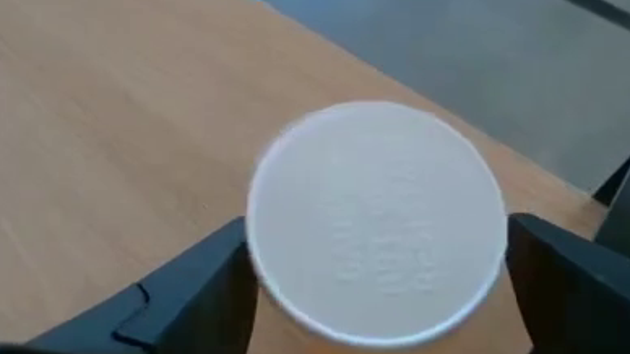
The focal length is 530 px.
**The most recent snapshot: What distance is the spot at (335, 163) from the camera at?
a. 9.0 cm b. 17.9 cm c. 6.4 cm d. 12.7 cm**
a

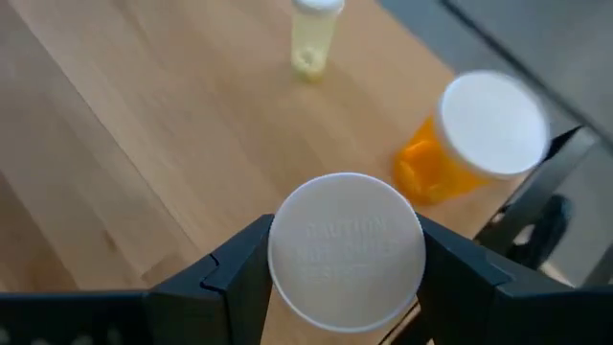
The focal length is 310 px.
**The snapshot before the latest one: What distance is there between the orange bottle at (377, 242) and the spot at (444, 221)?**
1.2 cm

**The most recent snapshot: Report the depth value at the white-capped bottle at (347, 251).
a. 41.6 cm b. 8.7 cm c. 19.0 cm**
b

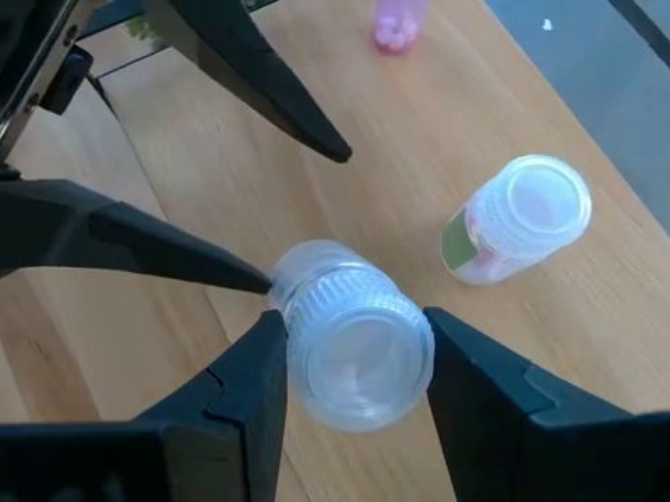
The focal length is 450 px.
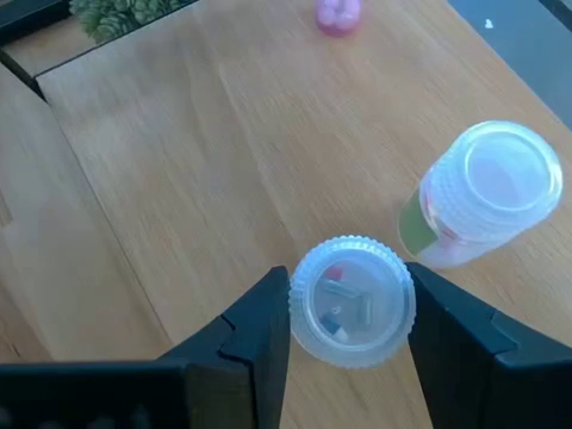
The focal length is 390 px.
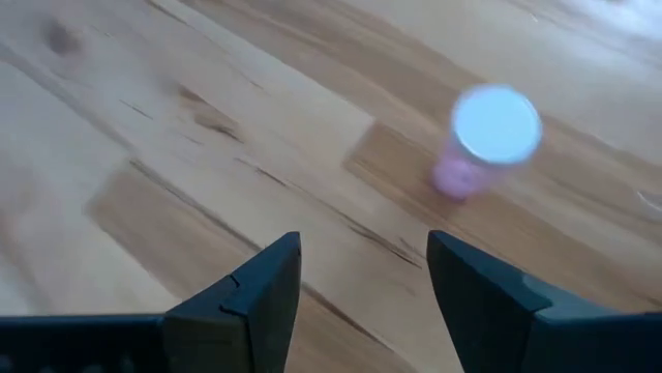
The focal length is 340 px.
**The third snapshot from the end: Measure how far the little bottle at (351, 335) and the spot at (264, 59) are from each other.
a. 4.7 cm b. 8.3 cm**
b

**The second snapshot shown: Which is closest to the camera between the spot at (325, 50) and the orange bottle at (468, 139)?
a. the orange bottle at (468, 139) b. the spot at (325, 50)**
a

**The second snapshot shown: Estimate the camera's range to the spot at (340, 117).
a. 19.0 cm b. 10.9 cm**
a

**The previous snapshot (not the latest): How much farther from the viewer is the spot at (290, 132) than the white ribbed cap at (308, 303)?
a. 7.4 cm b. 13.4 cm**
a

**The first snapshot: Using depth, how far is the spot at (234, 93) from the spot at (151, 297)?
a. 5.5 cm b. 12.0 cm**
b

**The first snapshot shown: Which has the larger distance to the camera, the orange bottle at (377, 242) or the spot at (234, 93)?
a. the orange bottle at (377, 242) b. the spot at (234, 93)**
b

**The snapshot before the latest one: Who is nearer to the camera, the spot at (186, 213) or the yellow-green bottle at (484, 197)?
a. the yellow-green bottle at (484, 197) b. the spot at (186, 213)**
a

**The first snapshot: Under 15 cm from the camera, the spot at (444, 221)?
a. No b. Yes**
b

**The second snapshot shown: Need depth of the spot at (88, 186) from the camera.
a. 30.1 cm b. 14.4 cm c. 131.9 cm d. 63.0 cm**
a

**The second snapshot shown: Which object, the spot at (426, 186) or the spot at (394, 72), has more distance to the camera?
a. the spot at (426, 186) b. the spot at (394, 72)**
b

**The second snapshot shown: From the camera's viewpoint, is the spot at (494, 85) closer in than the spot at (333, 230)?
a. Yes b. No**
b

